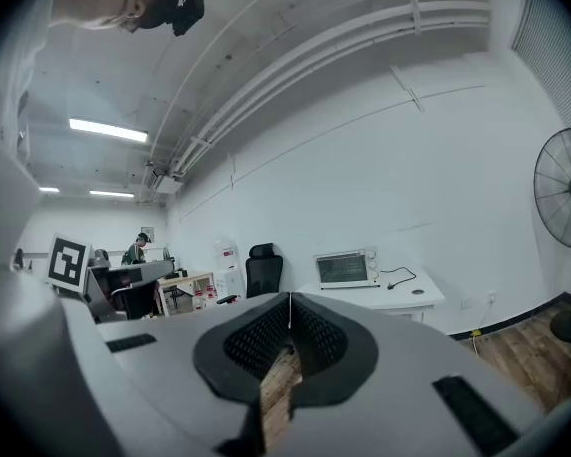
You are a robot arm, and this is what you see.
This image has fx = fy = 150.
Along the viewing direction, how far away is the toaster oven? Answer "N/A" if you can't see it.
=> approx. 2.9 feet
